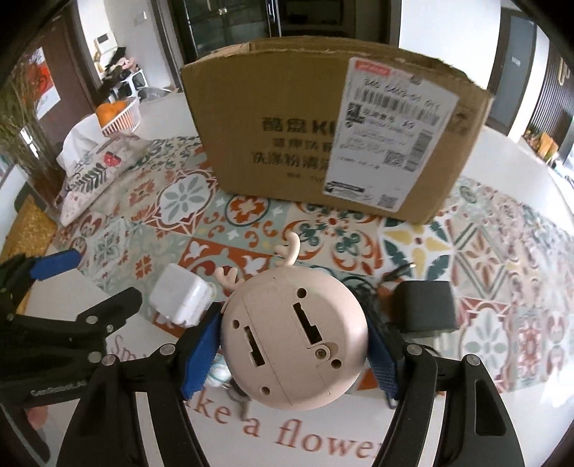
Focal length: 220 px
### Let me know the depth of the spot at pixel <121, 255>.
8.6 inches

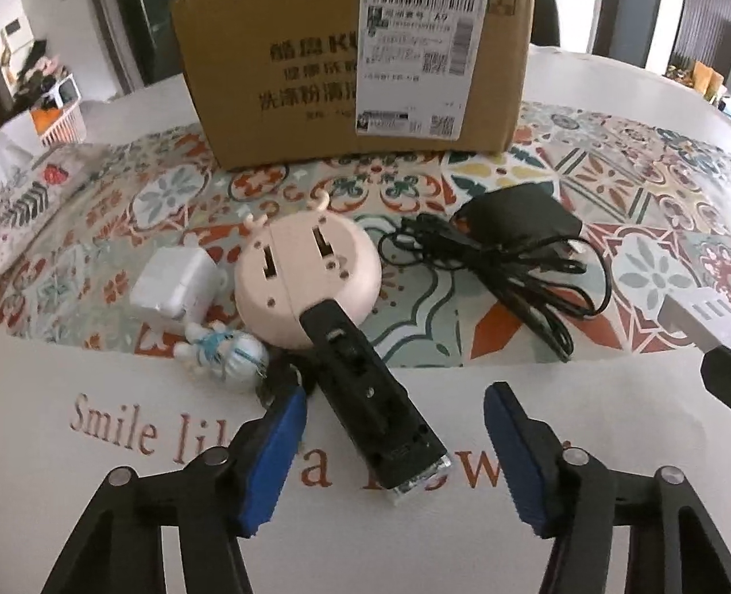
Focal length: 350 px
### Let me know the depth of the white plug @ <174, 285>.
6.5 inches

